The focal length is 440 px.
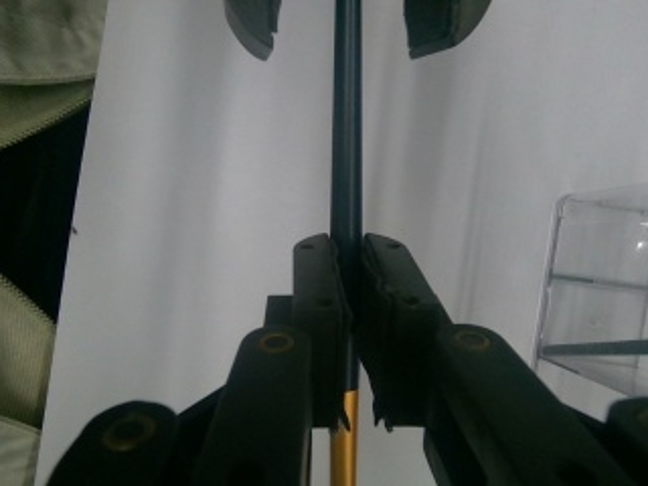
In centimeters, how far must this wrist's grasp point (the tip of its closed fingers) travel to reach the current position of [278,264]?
9.9

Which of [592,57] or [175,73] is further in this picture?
[592,57]

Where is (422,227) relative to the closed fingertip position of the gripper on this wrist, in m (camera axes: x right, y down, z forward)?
(0.044, -0.016, 0.106)

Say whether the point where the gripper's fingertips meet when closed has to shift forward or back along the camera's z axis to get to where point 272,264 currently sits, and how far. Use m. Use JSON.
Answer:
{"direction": "forward", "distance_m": 0.096}

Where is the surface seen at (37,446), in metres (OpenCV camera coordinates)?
(-0.153, 0.109, 0.226)

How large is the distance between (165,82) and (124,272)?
0.09 metres

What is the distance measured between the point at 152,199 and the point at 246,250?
49 millimetres

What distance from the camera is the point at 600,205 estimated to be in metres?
0.23

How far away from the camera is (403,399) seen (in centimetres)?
7.9

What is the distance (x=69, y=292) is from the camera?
0.640ft

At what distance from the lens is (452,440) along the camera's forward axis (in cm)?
6.6

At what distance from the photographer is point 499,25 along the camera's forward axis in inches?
8.71

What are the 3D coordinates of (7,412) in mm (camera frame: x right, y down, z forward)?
(-170, 91, 227)

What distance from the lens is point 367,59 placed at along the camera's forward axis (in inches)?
8.35

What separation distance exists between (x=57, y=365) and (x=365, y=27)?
214mm

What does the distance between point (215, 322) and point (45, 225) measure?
0.338ft

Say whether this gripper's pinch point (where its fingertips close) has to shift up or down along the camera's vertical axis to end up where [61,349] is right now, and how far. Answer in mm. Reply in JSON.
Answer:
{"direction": "down", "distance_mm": 40}

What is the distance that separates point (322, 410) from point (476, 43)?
20.6 centimetres

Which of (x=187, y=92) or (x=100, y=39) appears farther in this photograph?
(x=100, y=39)

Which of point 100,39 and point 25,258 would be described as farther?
point 100,39

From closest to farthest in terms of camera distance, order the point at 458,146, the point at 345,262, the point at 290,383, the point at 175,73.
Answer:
1. the point at 290,383
2. the point at 345,262
3. the point at 175,73
4. the point at 458,146

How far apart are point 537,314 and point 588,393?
43 millimetres

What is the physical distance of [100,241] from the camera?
0.645 ft

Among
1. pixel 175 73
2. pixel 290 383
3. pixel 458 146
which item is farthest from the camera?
pixel 458 146

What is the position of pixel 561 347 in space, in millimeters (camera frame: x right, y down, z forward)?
(118, 52, 222)

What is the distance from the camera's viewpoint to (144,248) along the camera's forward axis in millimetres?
200

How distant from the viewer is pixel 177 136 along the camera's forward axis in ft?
0.66
